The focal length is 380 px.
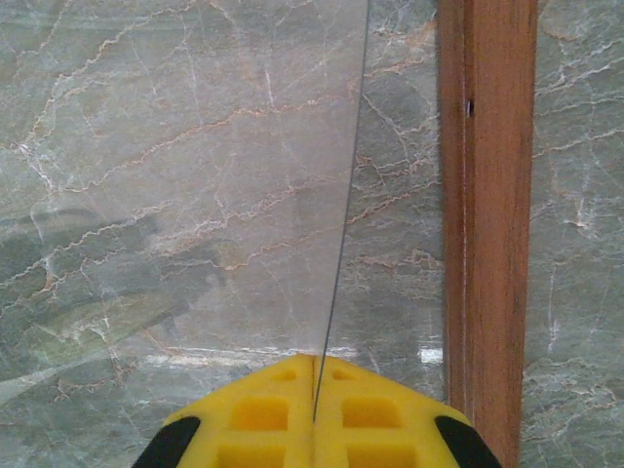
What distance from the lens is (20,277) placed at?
153 millimetres

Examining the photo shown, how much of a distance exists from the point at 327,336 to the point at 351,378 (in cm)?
6.3

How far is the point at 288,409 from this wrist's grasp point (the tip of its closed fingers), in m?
0.025

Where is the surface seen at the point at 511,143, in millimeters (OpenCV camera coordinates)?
(56, -25, 108)

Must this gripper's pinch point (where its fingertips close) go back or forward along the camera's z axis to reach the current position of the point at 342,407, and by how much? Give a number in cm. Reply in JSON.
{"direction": "back", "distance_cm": 2.4}

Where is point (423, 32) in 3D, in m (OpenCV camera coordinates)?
(0.031, -0.057, 0.109)

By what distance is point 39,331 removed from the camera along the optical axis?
16.0 cm

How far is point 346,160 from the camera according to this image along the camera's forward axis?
122mm

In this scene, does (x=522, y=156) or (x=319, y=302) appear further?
(x=319, y=302)

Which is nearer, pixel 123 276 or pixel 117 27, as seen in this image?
pixel 117 27

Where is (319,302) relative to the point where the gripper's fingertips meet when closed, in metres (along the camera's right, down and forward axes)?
(0.001, -0.009, 0.045)

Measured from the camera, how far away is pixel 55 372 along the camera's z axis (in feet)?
0.541

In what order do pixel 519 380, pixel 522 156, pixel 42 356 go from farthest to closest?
pixel 42 356 → pixel 519 380 → pixel 522 156

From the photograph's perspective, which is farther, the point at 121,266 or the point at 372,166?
the point at 121,266

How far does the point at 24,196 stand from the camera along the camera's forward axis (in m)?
0.142

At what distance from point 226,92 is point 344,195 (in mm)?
50

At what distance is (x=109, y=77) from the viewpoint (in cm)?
12.5

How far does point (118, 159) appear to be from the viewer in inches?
5.23

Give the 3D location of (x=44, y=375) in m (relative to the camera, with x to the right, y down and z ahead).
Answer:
(-0.120, 0.064, 0.166)

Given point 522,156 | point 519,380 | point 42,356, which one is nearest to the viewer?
point 522,156

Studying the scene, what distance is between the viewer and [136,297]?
148 millimetres

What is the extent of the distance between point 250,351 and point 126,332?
5.2 cm

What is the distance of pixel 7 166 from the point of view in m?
0.140

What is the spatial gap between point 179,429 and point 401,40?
4.37 inches

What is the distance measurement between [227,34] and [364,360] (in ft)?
0.395

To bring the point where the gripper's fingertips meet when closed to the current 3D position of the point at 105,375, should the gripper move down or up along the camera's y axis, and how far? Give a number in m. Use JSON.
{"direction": "down", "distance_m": 0.027}
